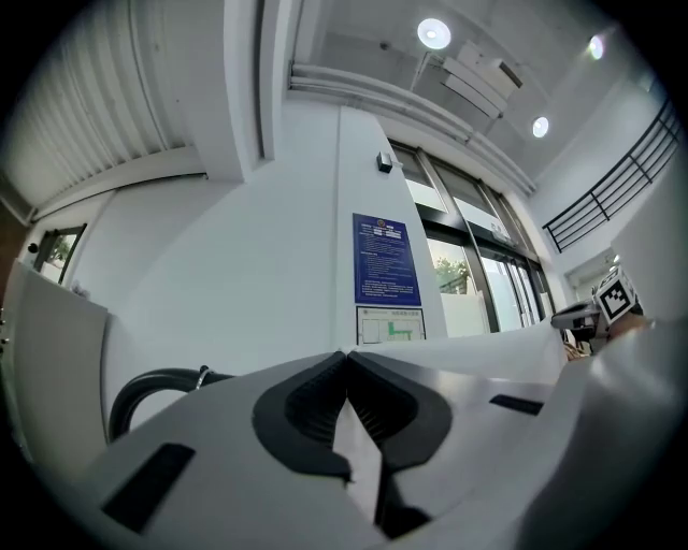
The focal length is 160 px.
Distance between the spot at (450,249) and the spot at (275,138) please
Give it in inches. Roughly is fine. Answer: 69in
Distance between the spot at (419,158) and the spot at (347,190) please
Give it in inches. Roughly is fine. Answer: 90in
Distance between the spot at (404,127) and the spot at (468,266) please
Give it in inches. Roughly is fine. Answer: 97in
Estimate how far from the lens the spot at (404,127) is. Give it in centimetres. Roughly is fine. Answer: 204cm
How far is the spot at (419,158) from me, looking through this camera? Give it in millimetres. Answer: 2183mm
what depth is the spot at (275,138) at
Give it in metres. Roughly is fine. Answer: 0.79m
